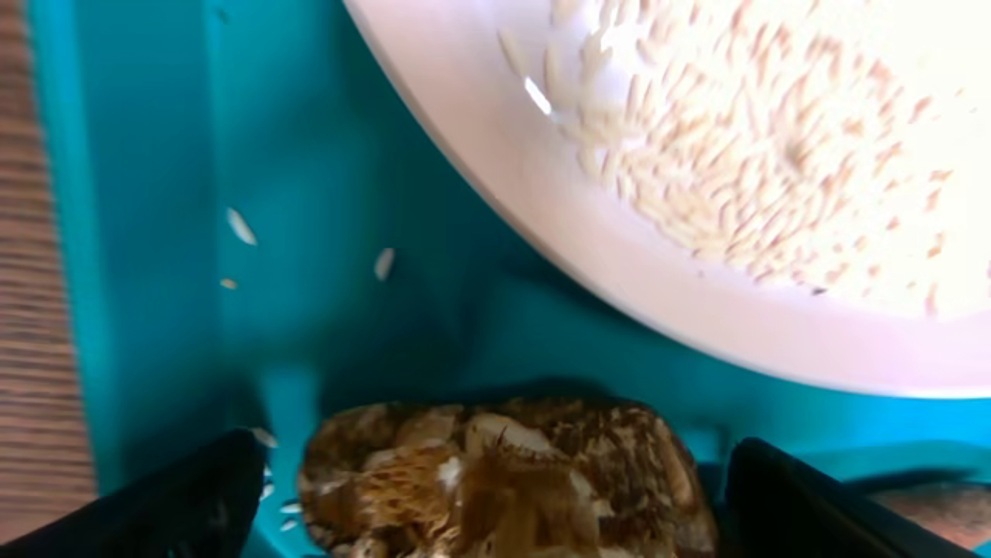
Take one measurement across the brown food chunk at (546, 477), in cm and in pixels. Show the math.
True size ≈ 6.6 cm
Edges: (298, 477), (697, 477)
Size in the image = 697 - 298 = 399 px
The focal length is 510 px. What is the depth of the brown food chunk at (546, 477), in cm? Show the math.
Distance = focal length × true size / size in the image = 510 × 6.6 / 399 = 8.4 cm
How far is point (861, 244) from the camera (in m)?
0.082
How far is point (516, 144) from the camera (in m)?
0.074
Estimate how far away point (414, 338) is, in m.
0.093
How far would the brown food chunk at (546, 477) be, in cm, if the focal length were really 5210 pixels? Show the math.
Distance = focal length × true size / size in the image = 5210 × 6.6 / 399 = 86.2 cm
